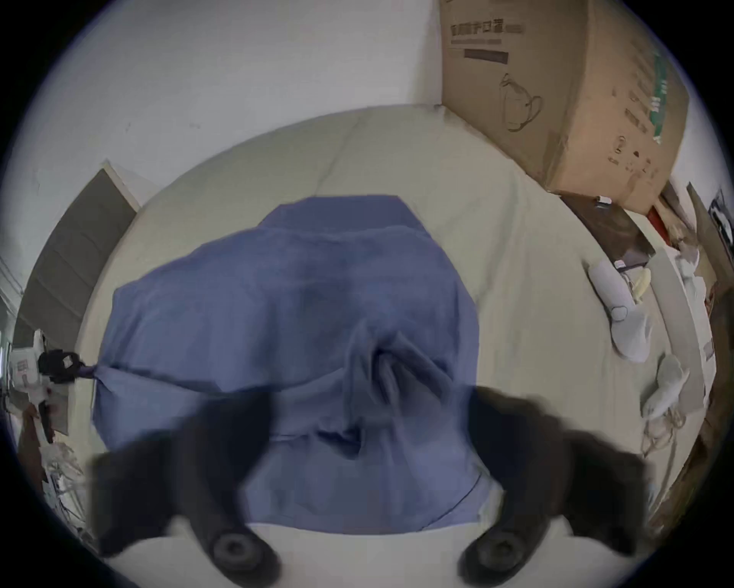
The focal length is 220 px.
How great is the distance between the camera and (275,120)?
22.73 inches

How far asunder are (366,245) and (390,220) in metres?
0.044

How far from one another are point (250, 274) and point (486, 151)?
0.453 meters

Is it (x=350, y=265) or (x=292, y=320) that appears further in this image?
(x=350, y=265)

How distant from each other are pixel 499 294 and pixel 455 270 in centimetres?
4.8

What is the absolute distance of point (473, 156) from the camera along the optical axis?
308 mm

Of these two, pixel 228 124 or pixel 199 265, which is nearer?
pixel 199 265

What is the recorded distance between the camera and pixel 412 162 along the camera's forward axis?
30.4cm

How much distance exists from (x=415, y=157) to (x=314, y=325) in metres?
0.313

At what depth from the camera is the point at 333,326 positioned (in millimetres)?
200

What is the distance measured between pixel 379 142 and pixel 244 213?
0.288m

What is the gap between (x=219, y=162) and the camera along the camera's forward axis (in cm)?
52.4

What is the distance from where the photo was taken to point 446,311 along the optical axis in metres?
0.192

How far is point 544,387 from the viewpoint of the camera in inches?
5.05

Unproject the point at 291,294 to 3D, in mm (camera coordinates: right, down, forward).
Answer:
(-74, 0, 204)

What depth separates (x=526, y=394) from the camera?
0.130 m

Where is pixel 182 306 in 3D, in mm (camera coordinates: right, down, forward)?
(-236, 15, 213)

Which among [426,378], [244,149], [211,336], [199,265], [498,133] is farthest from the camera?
[244,149]

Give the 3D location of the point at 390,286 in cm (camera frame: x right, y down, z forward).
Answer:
(2.4, -0.8, 21.5)

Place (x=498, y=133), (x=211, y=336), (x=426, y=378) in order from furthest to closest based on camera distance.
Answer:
(x=498, y=133)
(x=211, y=336)
(x=426, y=378)

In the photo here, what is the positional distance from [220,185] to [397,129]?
0.430 m

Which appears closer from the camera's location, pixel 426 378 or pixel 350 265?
pixel 426 378

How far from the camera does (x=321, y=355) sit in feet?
0.622
